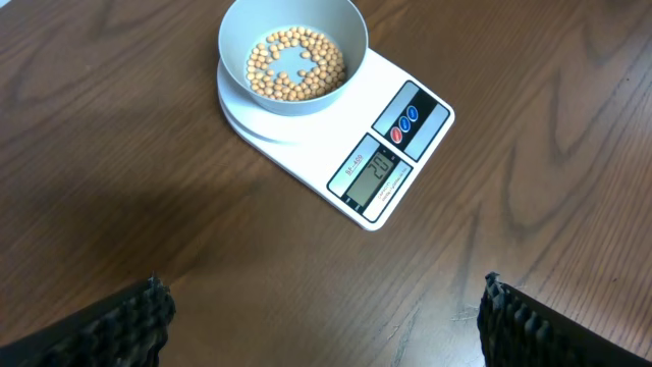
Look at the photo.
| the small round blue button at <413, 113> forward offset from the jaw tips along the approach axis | 25.1 cm |
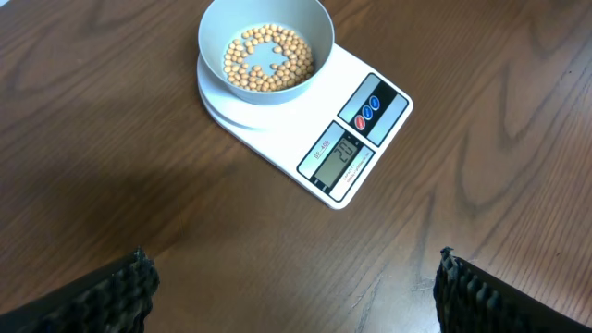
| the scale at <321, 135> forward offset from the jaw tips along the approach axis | 22.0 cm |
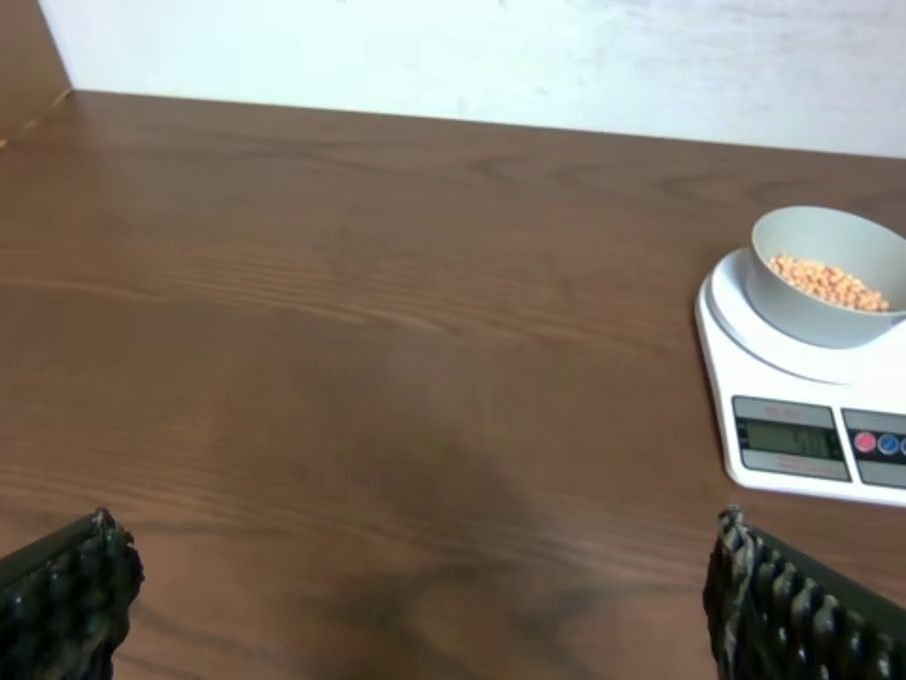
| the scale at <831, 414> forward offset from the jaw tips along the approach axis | 27.6 cm |
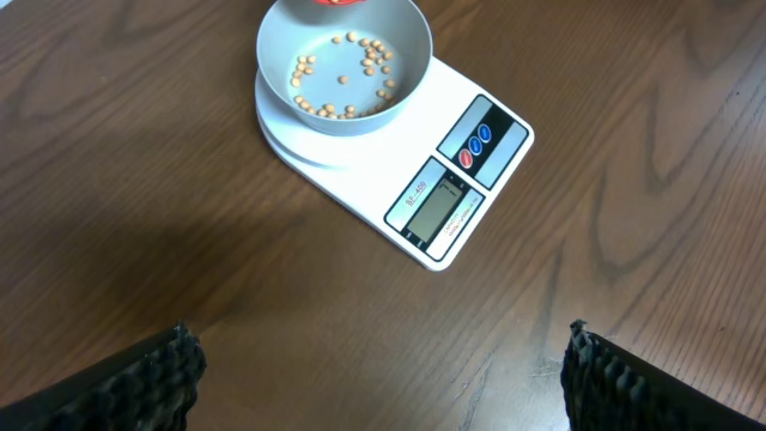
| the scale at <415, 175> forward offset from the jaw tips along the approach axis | 22.0 cm |
